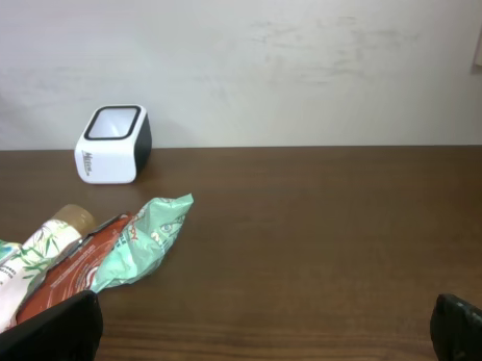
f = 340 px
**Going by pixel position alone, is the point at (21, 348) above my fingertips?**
No

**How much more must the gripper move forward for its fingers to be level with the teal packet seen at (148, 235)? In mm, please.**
~206 mm

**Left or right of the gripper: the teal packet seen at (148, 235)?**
Left

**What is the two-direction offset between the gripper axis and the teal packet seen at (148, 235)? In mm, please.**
Left: 115 mm, down: 109 mm

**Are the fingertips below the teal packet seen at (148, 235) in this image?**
Yes

